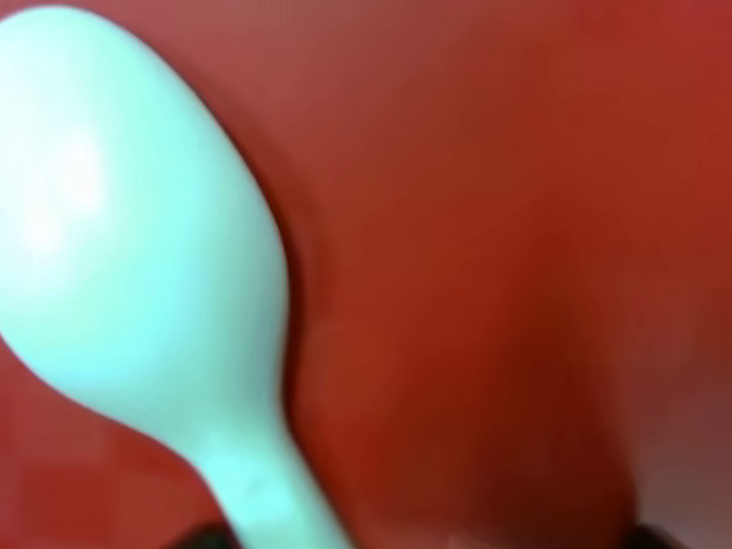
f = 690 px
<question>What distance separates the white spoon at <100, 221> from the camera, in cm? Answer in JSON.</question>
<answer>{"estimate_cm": 7.8}</answer>
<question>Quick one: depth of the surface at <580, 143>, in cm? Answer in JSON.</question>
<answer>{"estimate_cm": 8.3}</answer>
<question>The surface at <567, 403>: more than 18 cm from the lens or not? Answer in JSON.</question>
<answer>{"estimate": false}</answer>
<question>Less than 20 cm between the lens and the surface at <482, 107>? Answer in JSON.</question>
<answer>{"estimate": true}</answer>
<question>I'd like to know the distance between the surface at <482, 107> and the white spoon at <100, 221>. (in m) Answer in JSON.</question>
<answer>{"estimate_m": 0.046}</answer>
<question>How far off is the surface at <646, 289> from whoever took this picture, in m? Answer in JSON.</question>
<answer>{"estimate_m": 0.086}</answer>
